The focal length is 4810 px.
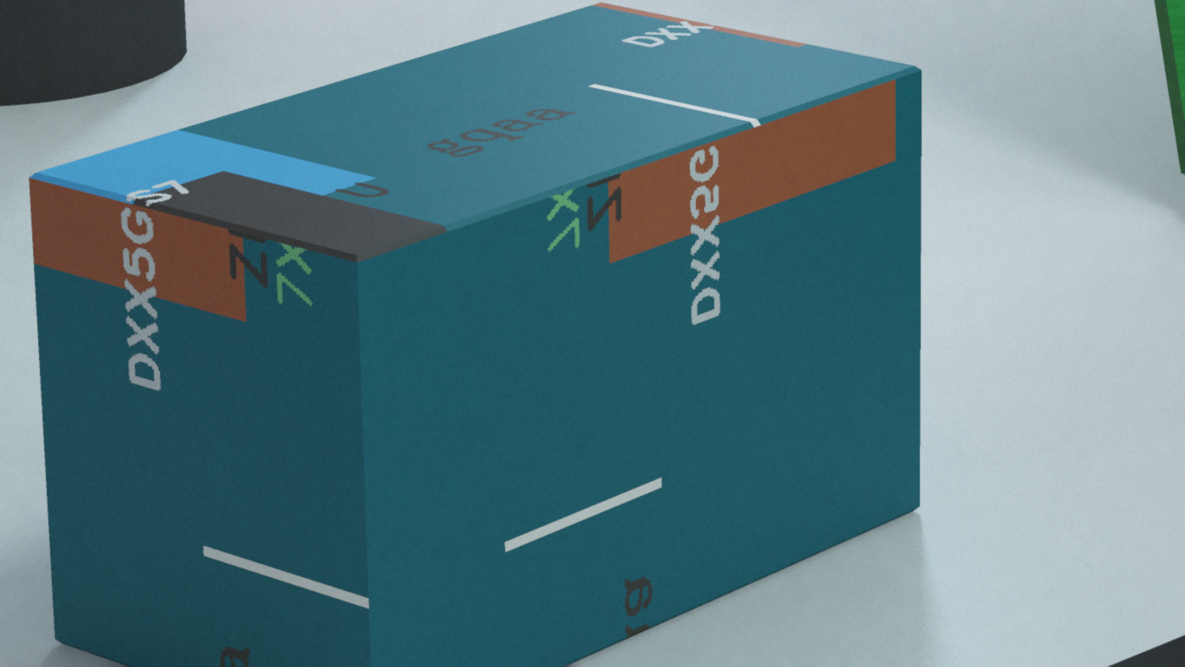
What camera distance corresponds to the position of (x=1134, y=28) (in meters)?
1.112

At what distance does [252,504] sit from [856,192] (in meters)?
0.121

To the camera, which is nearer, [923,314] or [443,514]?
[443,514]

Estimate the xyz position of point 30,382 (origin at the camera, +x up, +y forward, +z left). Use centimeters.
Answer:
(-0.9, 88.5, 10.4)

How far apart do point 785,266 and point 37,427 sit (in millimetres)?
161

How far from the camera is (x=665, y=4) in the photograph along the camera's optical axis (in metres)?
1.141

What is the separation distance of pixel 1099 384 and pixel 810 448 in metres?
0.105

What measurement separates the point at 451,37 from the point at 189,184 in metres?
0.389

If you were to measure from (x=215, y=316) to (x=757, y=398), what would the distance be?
10.0 centimetres

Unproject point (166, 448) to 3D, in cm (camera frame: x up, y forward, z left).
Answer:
(-1.7, 73.2, 6.5)

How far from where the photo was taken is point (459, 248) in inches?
27.96

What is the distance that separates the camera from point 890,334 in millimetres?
796

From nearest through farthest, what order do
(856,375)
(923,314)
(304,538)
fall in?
(304,538), (856,375), (923,314)

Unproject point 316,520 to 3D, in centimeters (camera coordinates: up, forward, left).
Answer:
(-2.8, 71.4, 4.1)

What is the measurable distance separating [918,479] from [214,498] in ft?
0.457

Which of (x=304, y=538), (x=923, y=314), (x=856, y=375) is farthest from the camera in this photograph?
(x=923, y=314)

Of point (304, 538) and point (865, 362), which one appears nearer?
point (304, 538)

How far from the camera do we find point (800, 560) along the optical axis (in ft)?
2.593

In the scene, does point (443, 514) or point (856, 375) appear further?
point (856, 375)

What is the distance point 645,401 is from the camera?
751 mm

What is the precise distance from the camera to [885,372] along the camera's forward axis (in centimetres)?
79.7

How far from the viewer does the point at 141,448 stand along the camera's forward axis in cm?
73.6

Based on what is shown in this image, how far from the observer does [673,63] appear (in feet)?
2.598
